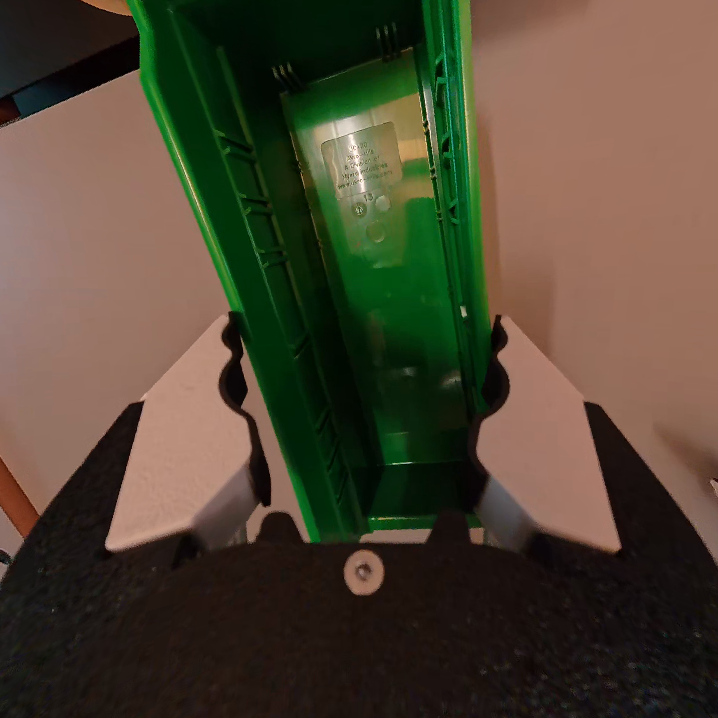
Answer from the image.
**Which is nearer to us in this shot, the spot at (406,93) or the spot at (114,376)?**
Of the spot at (406,93) and the spot at (114,376), the shallower in depth is the spot at (406,93).

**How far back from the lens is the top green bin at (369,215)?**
The distance from the camera to the top green bin at (369,215) is 19.5 cm.

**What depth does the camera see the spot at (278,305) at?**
The camera is separated from the spot at (278,305) by 15.9 cm.

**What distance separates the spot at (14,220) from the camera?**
The distance from the camera to the spot at (14,220) is 35.1 cm.

